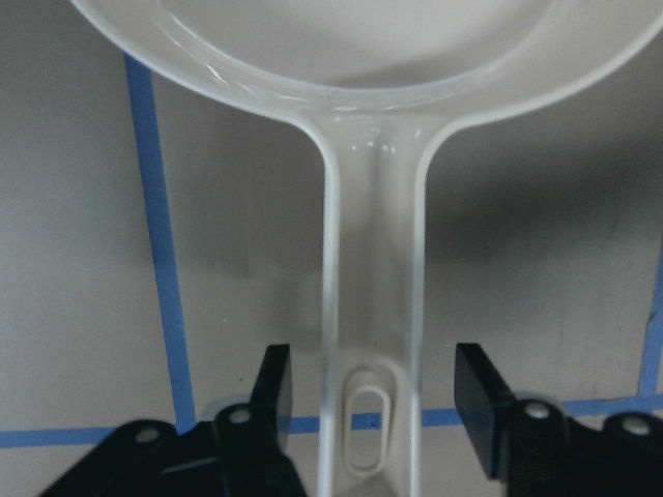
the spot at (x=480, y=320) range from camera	235 mm.
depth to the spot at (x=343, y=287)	167 mm.
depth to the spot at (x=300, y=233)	219 mm.
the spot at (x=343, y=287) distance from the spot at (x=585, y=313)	140 mm.
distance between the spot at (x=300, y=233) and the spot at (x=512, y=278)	102 mm.
